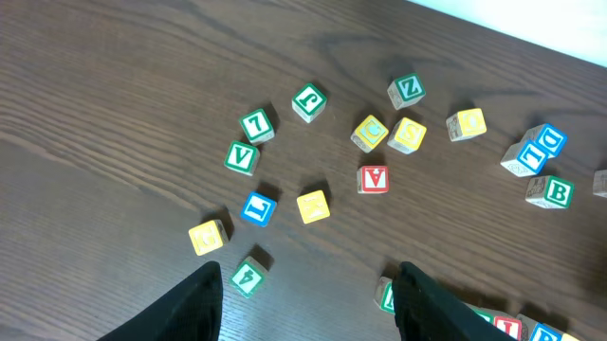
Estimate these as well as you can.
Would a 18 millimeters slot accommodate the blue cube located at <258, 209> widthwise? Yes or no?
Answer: no
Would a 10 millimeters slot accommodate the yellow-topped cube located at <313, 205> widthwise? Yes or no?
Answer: no
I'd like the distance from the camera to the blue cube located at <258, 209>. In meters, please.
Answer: 0.338 meters
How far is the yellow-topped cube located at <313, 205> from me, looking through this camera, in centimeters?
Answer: 34.0 centimeters
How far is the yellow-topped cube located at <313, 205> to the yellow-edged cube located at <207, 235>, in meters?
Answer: 0.120 meters
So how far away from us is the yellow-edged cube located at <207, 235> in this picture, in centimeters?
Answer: 33.3 centimeters
